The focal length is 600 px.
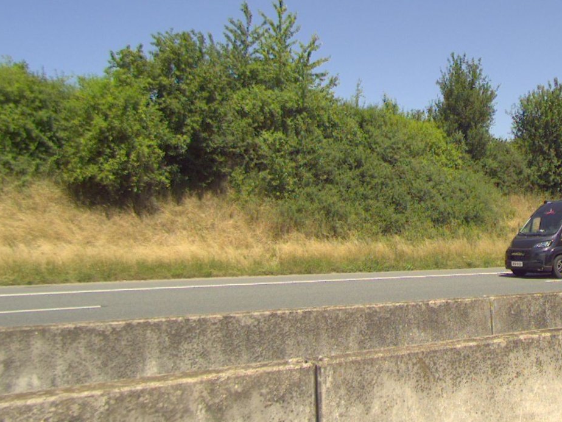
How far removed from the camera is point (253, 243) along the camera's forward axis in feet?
81.6

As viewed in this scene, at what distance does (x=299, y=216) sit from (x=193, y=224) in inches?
172

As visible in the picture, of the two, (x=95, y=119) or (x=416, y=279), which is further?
(x=95, y=119)

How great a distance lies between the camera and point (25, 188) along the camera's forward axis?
24.6 meters

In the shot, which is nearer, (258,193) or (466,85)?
(258,193)

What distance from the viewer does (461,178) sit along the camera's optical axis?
31349 millimetres

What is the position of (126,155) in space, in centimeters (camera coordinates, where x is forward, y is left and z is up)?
(2451, 572, 202)

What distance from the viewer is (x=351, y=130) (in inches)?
1179

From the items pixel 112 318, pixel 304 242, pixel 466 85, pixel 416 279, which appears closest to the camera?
pixel 112 318

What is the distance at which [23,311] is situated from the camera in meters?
11.3

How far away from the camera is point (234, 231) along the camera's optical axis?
82.7ft

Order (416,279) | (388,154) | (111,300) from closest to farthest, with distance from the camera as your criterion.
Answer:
(111,300), (416,279), (388,154)

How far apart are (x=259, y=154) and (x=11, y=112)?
10158mm

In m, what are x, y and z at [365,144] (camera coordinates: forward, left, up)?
(30.01, -4.29, 3.24)

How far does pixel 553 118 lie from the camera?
35.3m

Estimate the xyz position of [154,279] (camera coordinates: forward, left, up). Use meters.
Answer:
(18.28, 3.50, -1.89)

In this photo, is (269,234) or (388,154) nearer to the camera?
(269,234)

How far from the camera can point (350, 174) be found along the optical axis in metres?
28.5

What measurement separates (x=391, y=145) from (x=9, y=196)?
1670cm

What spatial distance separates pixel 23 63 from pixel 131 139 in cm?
1123

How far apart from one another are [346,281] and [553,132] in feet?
86.0

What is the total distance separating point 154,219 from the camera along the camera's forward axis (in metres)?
25.1

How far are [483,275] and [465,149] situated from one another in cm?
1772
